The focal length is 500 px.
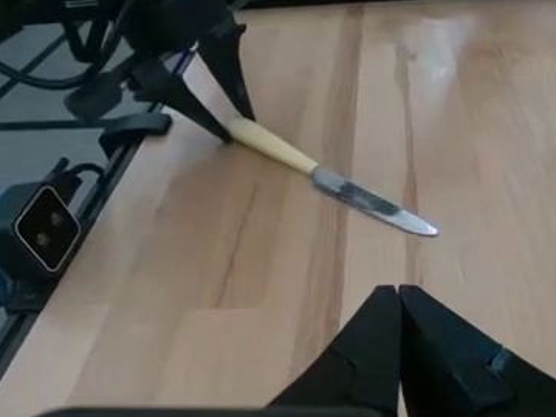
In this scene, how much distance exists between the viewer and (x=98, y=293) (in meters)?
0.321

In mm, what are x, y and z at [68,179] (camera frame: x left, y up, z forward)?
(142, 20, 367)

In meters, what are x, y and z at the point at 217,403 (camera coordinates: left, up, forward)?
(0.029, -0.096, 0.250)

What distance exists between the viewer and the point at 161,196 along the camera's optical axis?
383mm

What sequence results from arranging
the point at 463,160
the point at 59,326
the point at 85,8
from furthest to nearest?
the point at 85,8
the point at 463,160
the point at 59,326

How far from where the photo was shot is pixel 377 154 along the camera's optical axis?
1.241 feet

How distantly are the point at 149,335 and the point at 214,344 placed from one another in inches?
1.55

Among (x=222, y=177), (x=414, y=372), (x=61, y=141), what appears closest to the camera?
(x=414, y=372)

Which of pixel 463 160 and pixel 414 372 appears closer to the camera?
pixel 414 372

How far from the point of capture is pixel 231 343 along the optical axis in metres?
0.275

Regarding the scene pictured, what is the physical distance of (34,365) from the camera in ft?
0.947

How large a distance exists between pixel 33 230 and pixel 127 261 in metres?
0.056

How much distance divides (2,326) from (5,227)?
61 millimetres

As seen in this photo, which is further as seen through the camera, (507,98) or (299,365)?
(507,98)

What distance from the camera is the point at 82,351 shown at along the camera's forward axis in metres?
0.291

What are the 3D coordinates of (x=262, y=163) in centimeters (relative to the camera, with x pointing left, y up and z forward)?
(1.0, 3.4, 39.2)

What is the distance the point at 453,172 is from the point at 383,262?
0.098 meters

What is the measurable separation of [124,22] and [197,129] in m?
0.121

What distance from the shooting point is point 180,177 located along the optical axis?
1.303 feet

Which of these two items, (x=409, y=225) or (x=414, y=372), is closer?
(x=414, y=372)

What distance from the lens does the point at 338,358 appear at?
2.74 inches

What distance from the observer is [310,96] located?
45.7 cm

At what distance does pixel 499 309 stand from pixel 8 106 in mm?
2608
